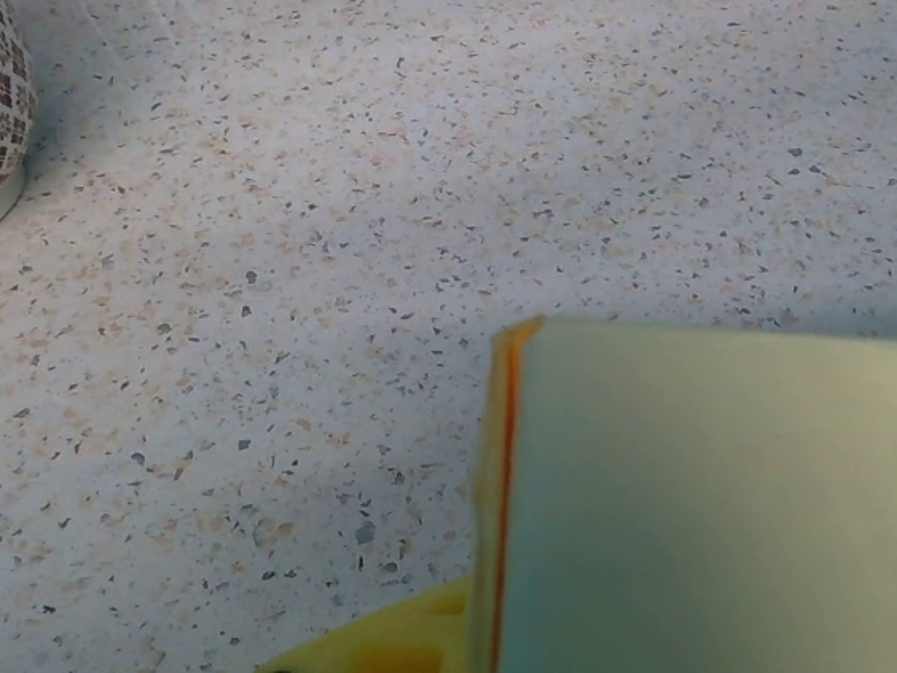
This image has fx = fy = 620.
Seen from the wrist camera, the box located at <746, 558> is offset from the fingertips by 1.6 centimeters right.
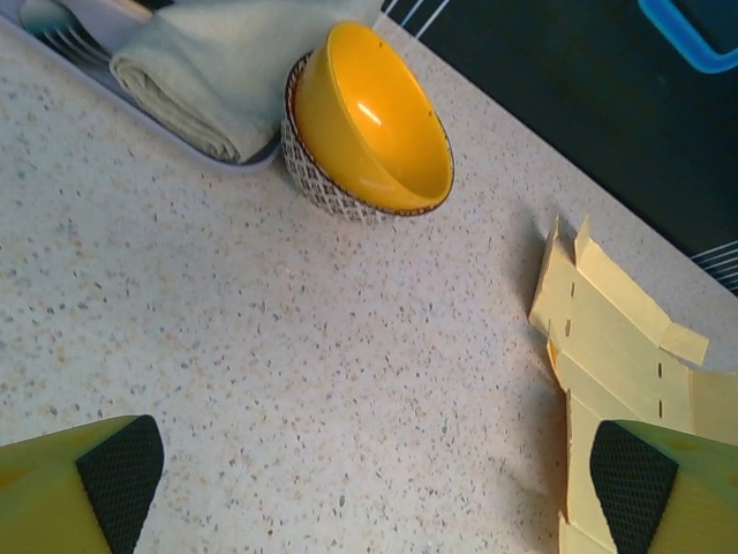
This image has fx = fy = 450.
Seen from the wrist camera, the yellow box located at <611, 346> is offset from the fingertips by 23.0 centimeters right.
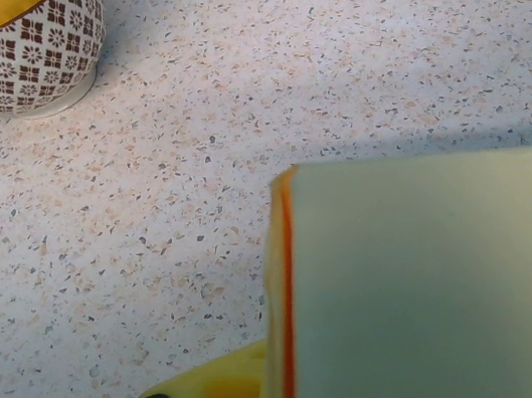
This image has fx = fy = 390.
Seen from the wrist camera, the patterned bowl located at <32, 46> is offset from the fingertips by 11.4 centimeters left.
